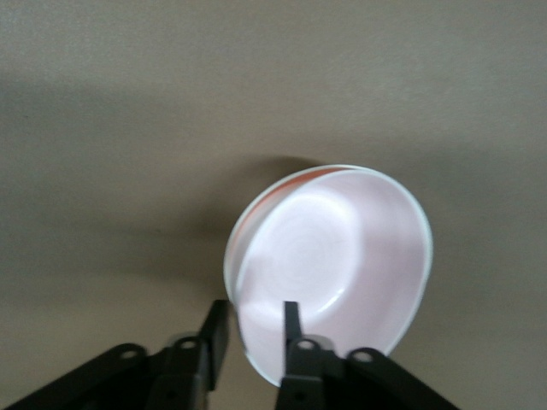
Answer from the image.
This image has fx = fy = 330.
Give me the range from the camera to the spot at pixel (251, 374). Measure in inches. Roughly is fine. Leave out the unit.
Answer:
10
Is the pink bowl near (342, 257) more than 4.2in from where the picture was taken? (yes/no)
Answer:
Yes.
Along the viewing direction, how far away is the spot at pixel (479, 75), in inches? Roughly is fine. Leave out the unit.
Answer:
8
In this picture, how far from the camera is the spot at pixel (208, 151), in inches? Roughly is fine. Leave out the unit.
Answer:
8
